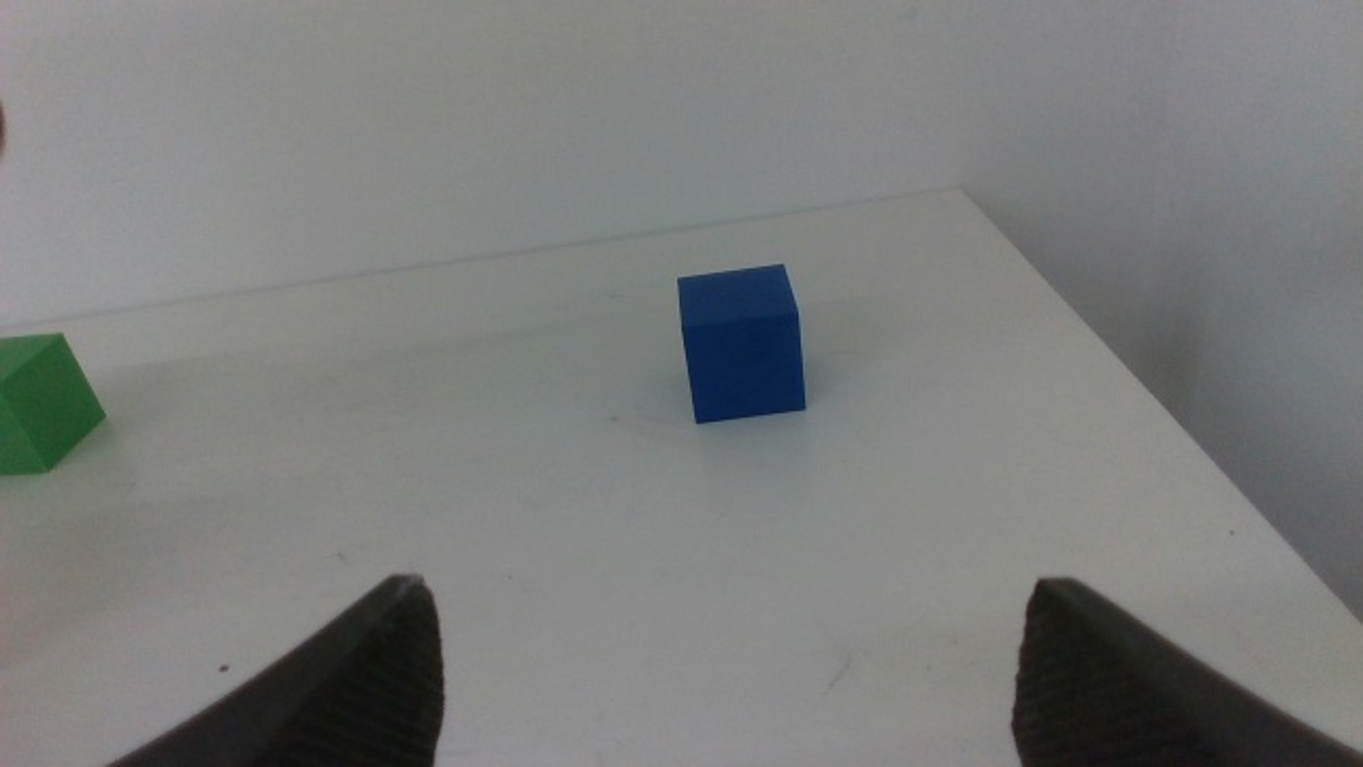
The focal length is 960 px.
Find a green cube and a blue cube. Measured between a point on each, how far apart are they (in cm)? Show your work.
Green cube: pixel (43, 405), depth ≈ 47.0 cm
Blue cube: pixel (742, 344), depth ≈ 41.4 cm
Difference in the image plane ≈ 33.7 cm
Depth difference = 47.0 − 41.4 = 5.6 cm
Straight-line distance = √(difference in the image plane² + depth difference²) = √(33.7² + 5.6²) = 34.2 cm
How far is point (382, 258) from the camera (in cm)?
64.0
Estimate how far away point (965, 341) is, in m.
0.473
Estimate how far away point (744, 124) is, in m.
0.607
